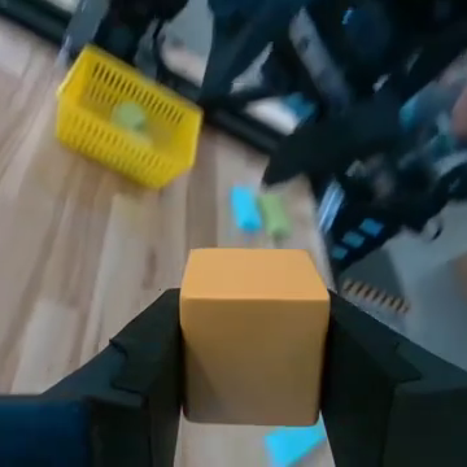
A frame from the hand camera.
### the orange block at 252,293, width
2.9 cm

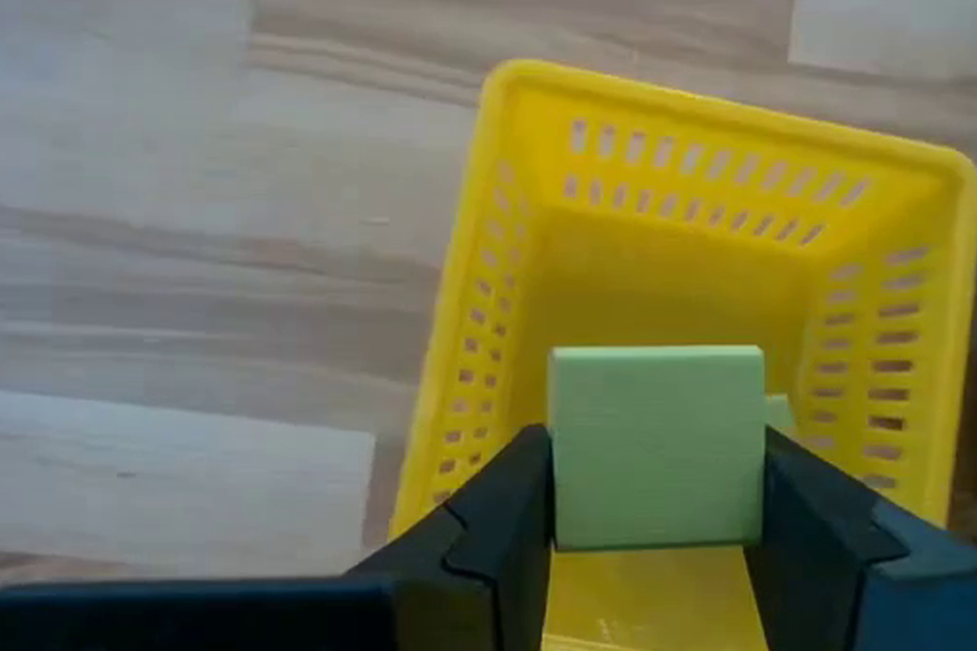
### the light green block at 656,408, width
3.0 cm

